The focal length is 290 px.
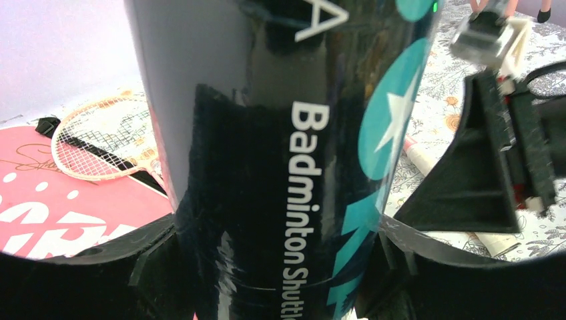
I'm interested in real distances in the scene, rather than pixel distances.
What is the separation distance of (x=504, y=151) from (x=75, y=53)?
2.262ft

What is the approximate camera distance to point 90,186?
426 mm

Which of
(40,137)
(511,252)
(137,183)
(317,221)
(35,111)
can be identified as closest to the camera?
(317,221)

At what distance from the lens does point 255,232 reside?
0.065m

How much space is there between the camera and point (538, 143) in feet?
0.586

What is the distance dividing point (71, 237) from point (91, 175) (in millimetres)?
98

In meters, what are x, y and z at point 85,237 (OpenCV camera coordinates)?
(-0.255, 0.095, 0.364)

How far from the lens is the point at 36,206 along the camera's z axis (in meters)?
0.409

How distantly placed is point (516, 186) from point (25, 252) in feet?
1.701

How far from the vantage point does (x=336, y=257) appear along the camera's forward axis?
2.87 inches

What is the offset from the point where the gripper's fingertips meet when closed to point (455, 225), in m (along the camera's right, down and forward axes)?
(0.119, 0.024, 0.044)

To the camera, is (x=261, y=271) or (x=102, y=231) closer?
(x=261, y=271)

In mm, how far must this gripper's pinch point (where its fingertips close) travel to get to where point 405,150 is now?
312

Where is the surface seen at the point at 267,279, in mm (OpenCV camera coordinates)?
(-4, 29, 72)

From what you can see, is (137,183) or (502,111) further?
(137,183)

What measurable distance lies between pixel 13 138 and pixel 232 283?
62.9 centimetres

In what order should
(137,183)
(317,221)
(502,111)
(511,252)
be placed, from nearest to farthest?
1. (317,221)
2. (502,111)
3. (511,252)
4. (137,183)

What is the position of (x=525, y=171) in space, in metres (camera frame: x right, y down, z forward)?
(0.155, 0.005, 0.183)

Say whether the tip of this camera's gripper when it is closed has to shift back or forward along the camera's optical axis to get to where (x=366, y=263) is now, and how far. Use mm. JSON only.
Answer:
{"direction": "back", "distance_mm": 60}

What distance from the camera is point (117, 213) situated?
0.388 m

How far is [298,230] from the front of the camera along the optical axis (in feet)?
0.214

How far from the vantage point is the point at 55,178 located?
0.445 metres

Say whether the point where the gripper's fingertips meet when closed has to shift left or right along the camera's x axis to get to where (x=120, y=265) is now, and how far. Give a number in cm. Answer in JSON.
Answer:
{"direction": "left", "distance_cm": 3.5}

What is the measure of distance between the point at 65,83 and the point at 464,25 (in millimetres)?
684

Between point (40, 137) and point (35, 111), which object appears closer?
point (40, 137)

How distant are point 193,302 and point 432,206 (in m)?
0.172

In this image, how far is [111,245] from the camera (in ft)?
0.261
